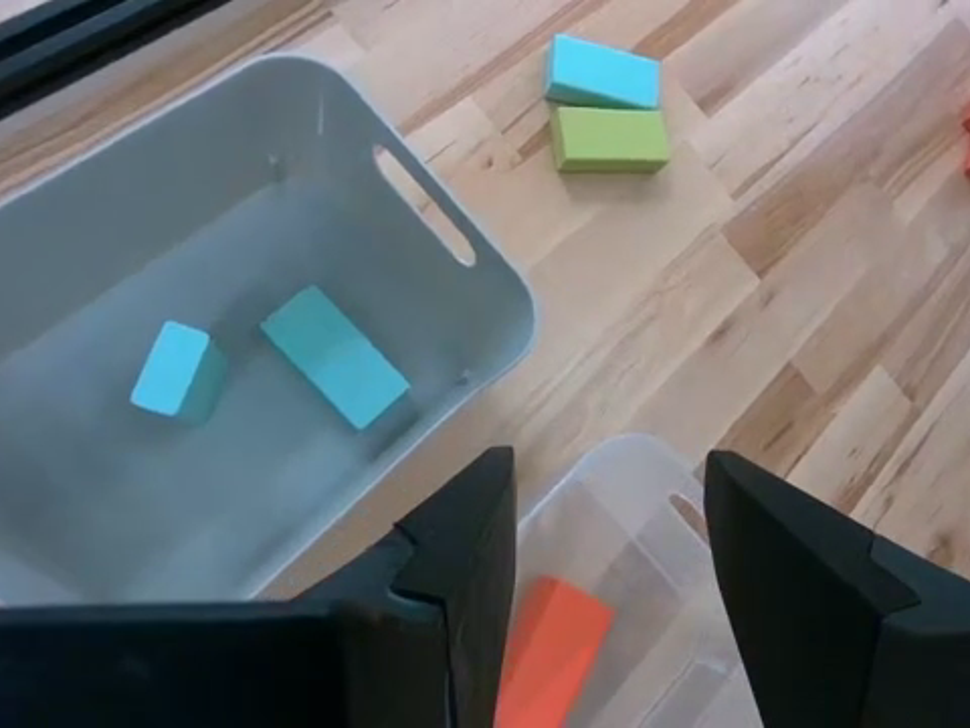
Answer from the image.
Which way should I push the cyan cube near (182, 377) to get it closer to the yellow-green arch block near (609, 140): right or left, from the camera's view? right
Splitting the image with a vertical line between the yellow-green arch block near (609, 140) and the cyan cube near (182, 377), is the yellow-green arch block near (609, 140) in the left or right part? right
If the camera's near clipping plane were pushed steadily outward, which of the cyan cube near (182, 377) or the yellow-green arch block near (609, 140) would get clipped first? the cyan cube
